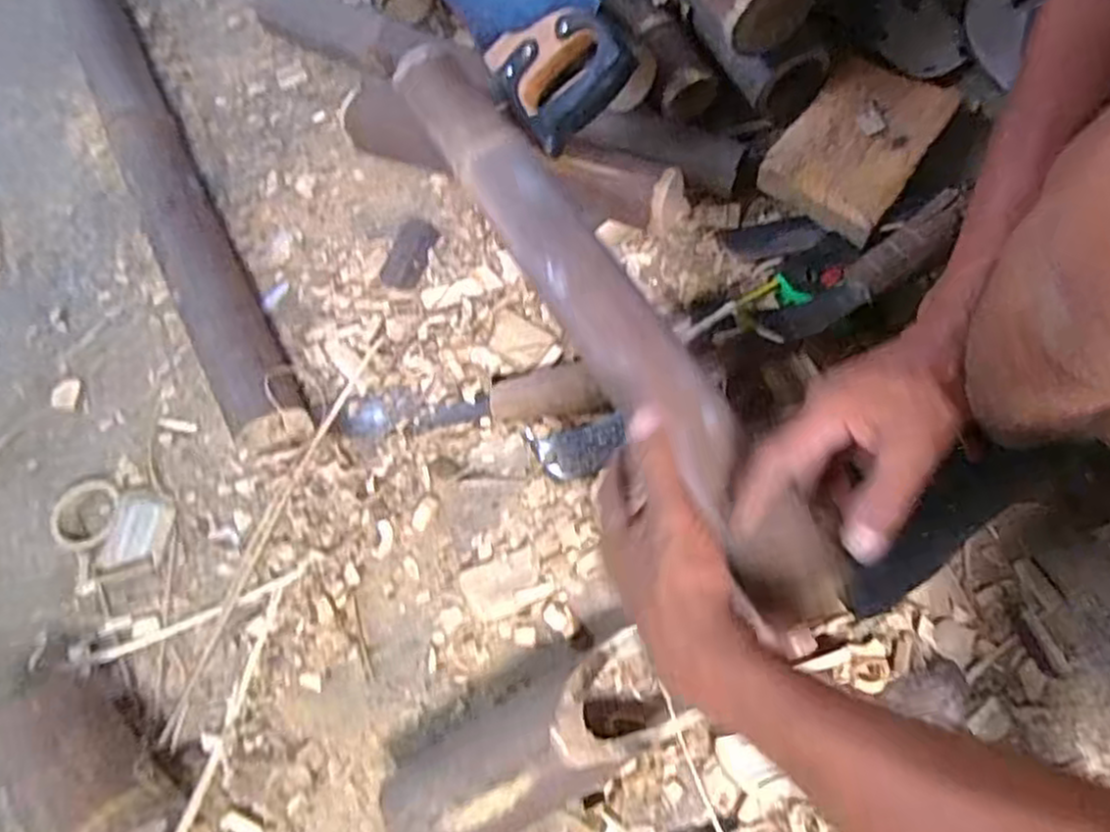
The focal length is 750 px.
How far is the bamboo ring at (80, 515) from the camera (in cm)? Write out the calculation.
Endpoints: (84, 479), (84, 553)
Actual size ~ 6.2 cm
Apparent size = 553 - 479 = 74 px
Depth = focal length * actual size / apparent size = 750 * 6.2 / 74 = 62.8 cm
